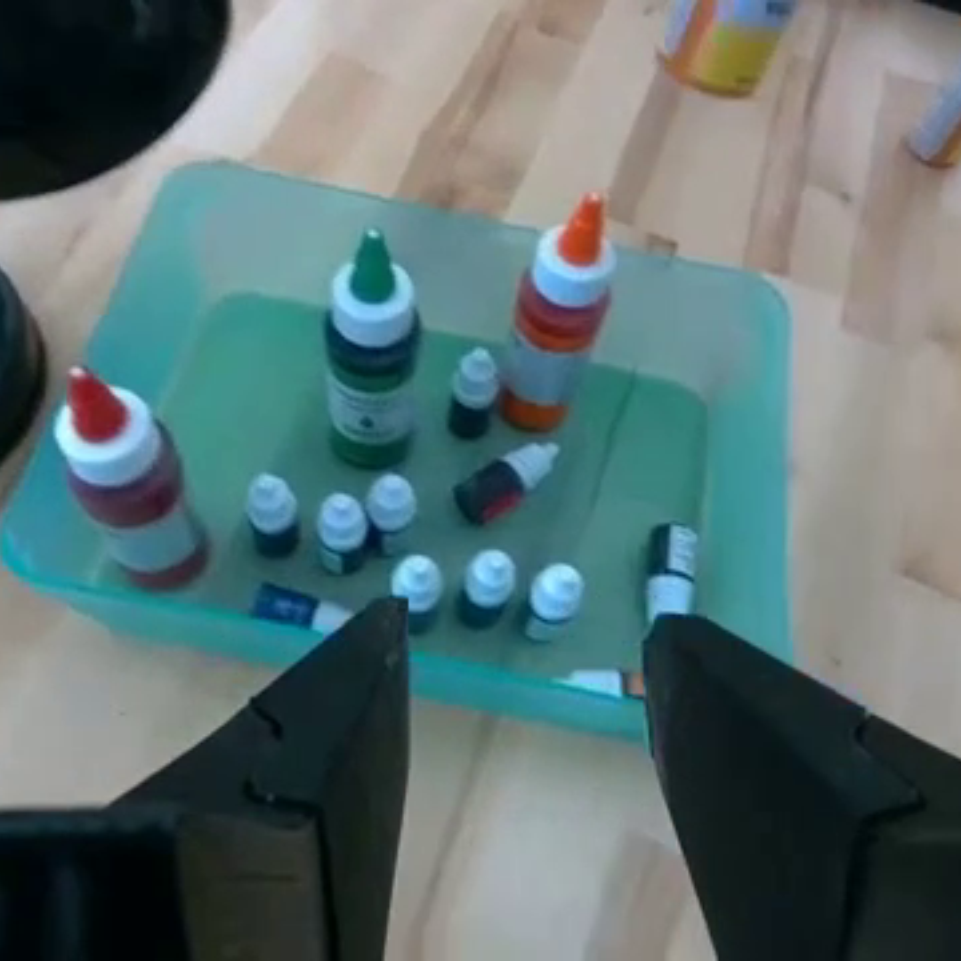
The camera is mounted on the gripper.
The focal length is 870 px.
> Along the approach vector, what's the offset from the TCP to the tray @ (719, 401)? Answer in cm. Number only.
28.3
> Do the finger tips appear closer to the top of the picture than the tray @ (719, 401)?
no
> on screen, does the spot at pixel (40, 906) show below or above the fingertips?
below
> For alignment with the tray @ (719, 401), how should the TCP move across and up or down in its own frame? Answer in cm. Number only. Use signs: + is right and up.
10.6, -4.0
